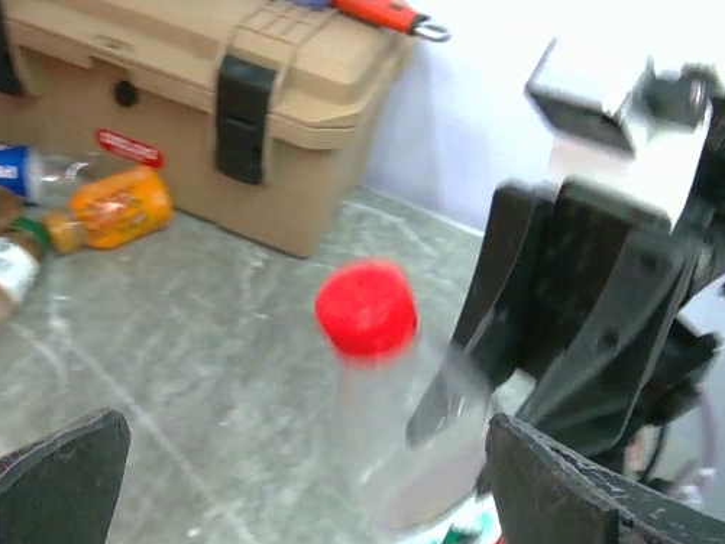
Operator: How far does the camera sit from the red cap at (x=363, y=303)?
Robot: 8 inches, roughly.
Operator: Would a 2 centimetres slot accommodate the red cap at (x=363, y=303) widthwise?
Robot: no
